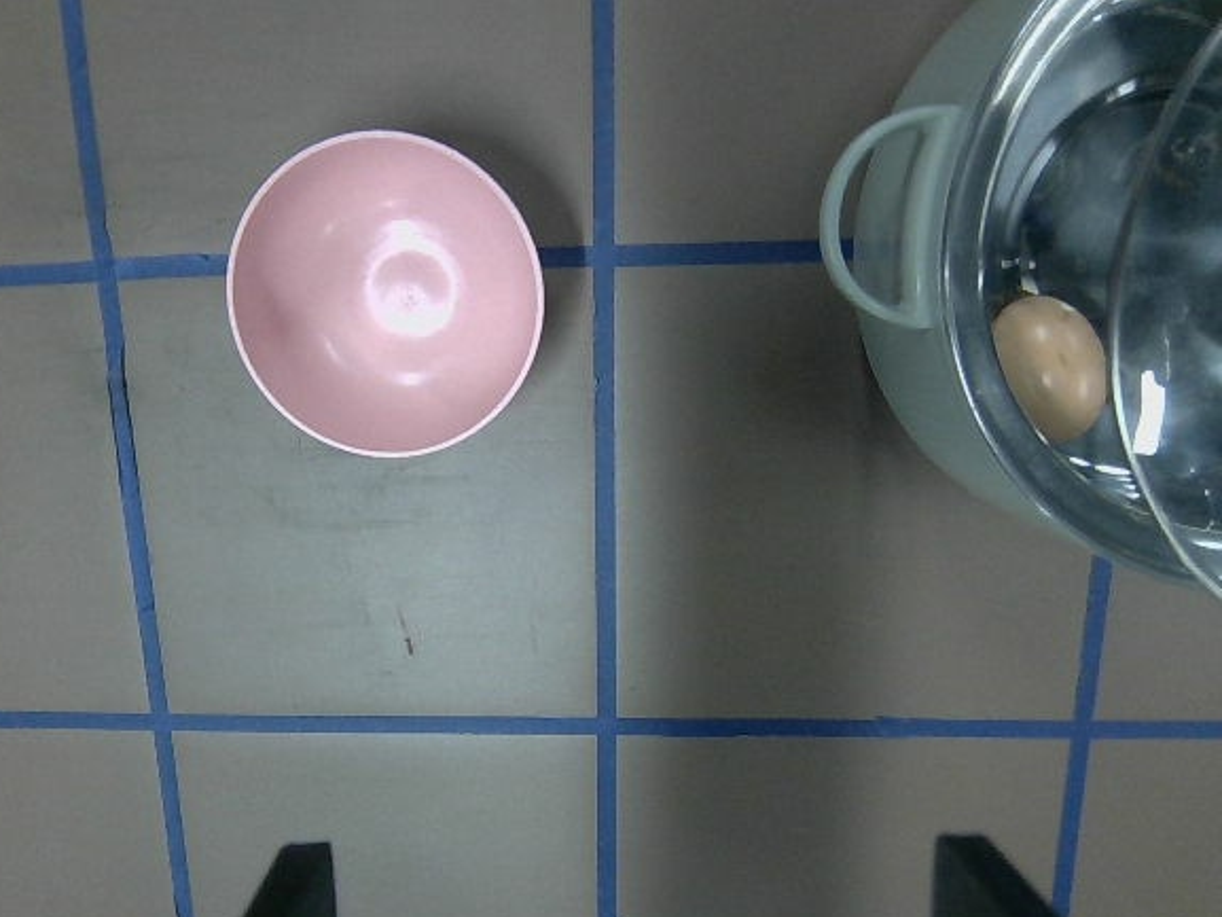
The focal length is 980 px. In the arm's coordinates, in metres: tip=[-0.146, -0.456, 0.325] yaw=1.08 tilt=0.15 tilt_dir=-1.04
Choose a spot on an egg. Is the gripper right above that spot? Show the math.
Egg: at (1049, 348)
Spot straight below the gripper: (627, 472)
Error right in the image ≈ 0.162 m
Error up in the image ≈ 0.065 m
Image right, in the arm's axes = (cos(yaw), sin(yaw)) = (cos(1.08), sin(1.08)) = (0.471, 0.882)
Image up, in the arm's axes = (-sin(yaw), cos(yaw)) = (-0.882, 0.471)
Move = error right × image right + error up × image up = 0.162 × (0.471, 0.882) + 0.065 × (-0.882, 0.471) = (0.019, 0.173) m
New position = tip + move = (-0.146, -0.456) + (0.019, 0.173) = (-0.127, -0.283) m
Length of the move = √(0.019² + 0.173²) = 0.174 m
Lined up (within 0.02 m)? 0.174 ≥ 0.02, so no
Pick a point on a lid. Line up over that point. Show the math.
Lid: at (1163, 314)
Spot straight below the gripper: (627, 472)
Error right in the image ≈ 0.220 m
Error up in the image ≈ 0.076 m
Image right, in the arm's axes = (cos(yaw), sin(yaw)) = (cos(1.08), sin(1.08)) = (0.471, 0.882)
Image up, in the arm's axes = (-sin(yaw), cos(yaw)) = (-0.882, 0.471)
Move = error right × image right + error up × image up = 0.220 × (0.471, 0.882) + 0.076 × (-0.882, 0.471) = (0.037, 0.230) m
New position = tip + move = (-0.146, -0.456) + (0.037, 0.230) = (-0.109, -0.226) m
Length of the move = √(0.037² + 0.230²) = 0.233 m
Lined up already (within 0.02 m)? 0.233 ≥ 0.02, so no
